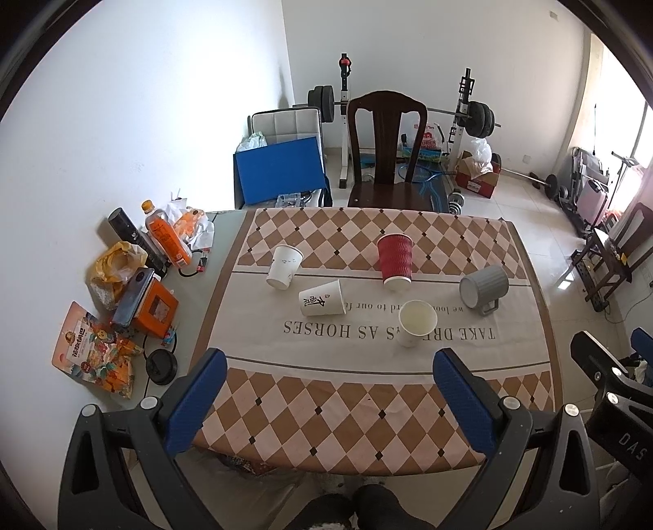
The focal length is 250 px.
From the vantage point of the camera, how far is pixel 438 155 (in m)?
1.816

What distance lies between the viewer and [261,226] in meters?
0.745

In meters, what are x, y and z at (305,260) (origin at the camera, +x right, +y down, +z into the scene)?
(-0.058, -0.041, 0.654)

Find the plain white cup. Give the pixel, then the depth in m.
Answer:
[284,267], 0.577 m

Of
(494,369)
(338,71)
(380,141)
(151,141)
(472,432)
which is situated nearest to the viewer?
(472,432)

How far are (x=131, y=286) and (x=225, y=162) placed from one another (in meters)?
0.833

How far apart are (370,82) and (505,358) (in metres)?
2.327

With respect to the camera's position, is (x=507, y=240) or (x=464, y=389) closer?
(x=464, y=389)

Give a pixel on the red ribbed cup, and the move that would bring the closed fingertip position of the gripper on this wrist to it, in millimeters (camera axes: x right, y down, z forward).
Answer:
(394,261), offset (150, -69, 419)

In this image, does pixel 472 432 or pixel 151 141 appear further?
pixel 151 141

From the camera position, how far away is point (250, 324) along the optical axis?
55.7 centimetres

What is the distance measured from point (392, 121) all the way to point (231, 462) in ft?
5.356

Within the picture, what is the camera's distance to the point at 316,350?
1.684 ft

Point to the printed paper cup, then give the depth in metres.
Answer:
[322, 299], 0.515 metres

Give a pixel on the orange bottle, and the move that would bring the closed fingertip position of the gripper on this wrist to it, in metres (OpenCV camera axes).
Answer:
[165, 236], offset (-0.435, -0.141, 0.432)

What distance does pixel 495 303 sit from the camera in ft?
1.724

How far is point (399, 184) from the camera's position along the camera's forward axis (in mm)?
1391

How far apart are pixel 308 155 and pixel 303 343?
104.9cm

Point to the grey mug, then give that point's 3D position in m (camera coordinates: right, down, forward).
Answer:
(483, 285), at (0.346, 0.020, 0.482)

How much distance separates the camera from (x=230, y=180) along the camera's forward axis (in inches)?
45.57

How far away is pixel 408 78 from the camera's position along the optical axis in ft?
5.380

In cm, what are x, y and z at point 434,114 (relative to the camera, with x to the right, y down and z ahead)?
(100.4, -153.2, 185.8)
